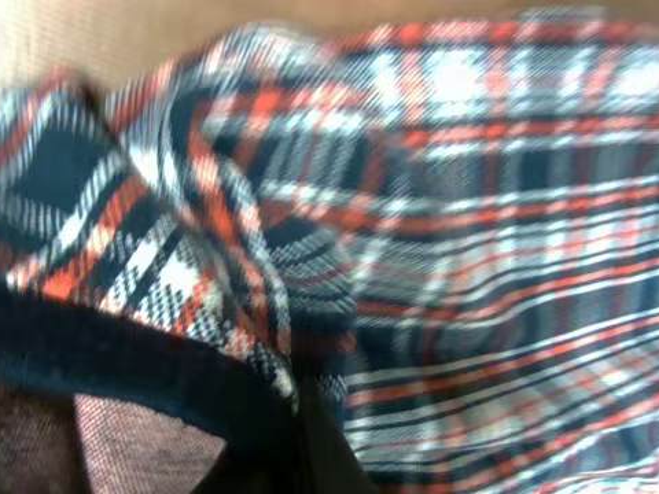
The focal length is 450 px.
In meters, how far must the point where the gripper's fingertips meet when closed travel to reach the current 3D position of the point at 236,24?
0.127

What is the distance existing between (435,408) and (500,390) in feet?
0.150

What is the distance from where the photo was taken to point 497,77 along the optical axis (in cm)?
18.6

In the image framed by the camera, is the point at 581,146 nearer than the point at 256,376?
No

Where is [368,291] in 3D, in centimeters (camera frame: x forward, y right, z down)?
(15.8, 1.3, 1.6)

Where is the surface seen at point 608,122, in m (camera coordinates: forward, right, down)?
(0.212, 0.126, -0.057)

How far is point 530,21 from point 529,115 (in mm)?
38

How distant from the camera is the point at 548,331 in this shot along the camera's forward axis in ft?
0.719

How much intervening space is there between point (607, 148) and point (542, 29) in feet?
0.210

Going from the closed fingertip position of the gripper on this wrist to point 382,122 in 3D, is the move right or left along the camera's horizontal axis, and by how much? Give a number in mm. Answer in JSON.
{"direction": "right", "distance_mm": 28}

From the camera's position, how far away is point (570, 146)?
20.6 centimetres

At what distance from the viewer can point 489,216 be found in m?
0.194

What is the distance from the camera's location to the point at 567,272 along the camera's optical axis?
0.724 ft

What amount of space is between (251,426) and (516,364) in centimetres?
17.0

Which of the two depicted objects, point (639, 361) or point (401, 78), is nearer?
point (401, 78)

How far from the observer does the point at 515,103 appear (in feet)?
0.626

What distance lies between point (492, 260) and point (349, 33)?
109 millimetres

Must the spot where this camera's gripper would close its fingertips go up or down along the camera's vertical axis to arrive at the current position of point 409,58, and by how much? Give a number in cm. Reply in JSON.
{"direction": "up", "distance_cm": 10.6}

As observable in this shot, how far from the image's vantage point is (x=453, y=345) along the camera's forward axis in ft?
0.609

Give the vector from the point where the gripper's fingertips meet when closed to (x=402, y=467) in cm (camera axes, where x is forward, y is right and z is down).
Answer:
(9.1, 3.9, 5.7)

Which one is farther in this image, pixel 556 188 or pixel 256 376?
pixel 556 188

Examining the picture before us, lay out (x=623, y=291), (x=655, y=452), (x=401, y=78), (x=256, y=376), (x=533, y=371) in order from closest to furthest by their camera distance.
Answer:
(x=256, y=376)
(x=401, y=78)
(x=533, y=371)
(x=623, y=291)
(x=655, y=452)

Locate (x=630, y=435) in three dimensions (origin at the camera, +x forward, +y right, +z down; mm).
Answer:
(252, 162, 102)

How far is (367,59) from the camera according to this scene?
0.167 metres

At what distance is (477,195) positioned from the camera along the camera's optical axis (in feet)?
0.622

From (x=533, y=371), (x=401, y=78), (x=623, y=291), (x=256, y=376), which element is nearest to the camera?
(x=256, y=376)

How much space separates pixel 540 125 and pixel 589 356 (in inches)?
4.69
